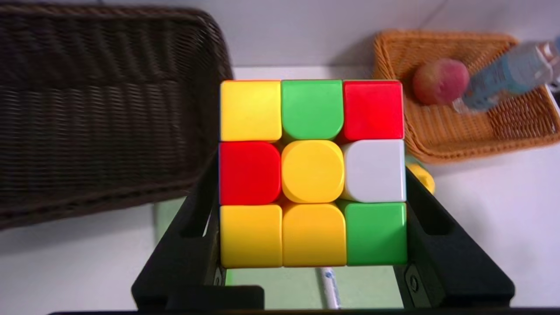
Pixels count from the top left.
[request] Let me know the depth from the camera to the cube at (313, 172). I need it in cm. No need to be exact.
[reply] Roughly 8 centimeters.
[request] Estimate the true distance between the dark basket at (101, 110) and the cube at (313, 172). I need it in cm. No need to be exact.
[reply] That's roughly 35 centimeters.
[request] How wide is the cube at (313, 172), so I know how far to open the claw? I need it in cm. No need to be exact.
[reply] Best guess: 2 centimeters.
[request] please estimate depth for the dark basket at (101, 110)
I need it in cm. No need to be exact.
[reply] The camera is 34 centimeters from the dark basket at (101, 110).
